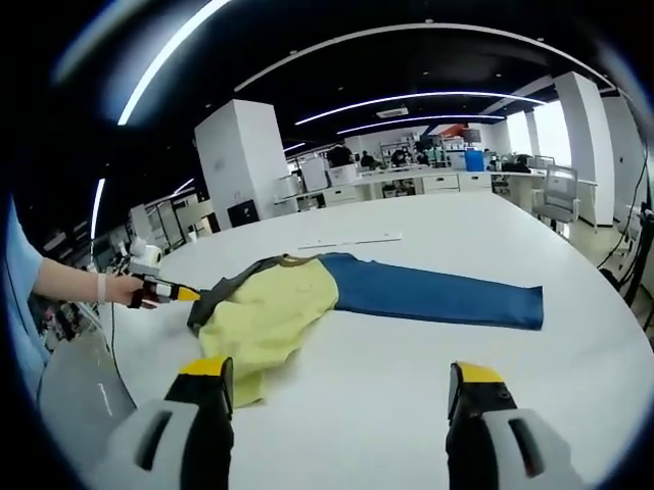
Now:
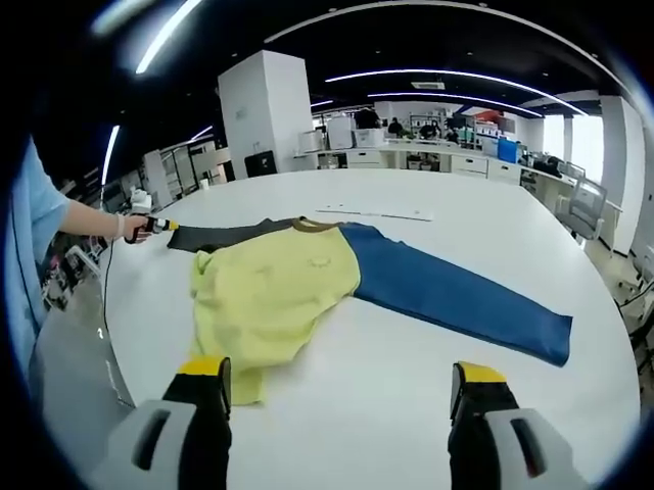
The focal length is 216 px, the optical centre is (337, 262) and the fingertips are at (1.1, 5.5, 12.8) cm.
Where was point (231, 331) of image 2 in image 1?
[231, 345]
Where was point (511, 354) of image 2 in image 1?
[485, 330]
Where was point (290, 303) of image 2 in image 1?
[281, 321]
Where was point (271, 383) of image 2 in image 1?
[269, 384]
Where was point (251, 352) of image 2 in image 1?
[250, 357]
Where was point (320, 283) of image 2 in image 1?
[304, 303]
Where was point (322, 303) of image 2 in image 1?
[308, 317]
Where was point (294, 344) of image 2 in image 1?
[287, 348]
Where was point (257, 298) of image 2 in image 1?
[251, 321]
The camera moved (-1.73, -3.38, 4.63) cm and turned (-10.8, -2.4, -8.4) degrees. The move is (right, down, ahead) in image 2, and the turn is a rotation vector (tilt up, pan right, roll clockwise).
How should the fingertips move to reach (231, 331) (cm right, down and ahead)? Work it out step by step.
In image 1: (231, 345)
Lens distortion: noticeable, but triangulation still works here
Without the rotation = (231, 345) rotated by (10.8, 2.4, 8.4) degrees = (239, 286)
Shift in y = 286 - 331 = -45 px
Pixels from centre = 286 - 262 = 24 px
Depth = (focal length × move down - pixels from centre × move ahead) / shift = (216 × (-3.38) - 24 × 4.63) / (-45) = (-730.08 - 111.12) / (-45) = -841.2 / (-45) = 18.7 cm
Right of the camera ≈ -10.5 cm
Down from the camera ≈ 6.8 cm
Offset = (right, down, depth) - fingertips = (-10.5, 6.8, 18.7) - (1.1, 5.5, 12.8) = (-11.6, 1.3, 5.9) cm
Is that point where the fingertips would close? no
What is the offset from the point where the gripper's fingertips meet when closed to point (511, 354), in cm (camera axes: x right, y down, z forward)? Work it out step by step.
In image 1: (485, 330)
Lens distortion: too large to triangulate
Estimated depth ≈ 15.3 cm
Right of the camera ≈ 17.8 cm
Down from the camera ≈ 9.5 cm
Offset = (right, down, depth) - fingertips = (17.8, 9.5, 15.3) - (1.1, 5.5, 12.8) = (16.7, 4.0, 2.5) cm
Is that point where the fingertips would close? no
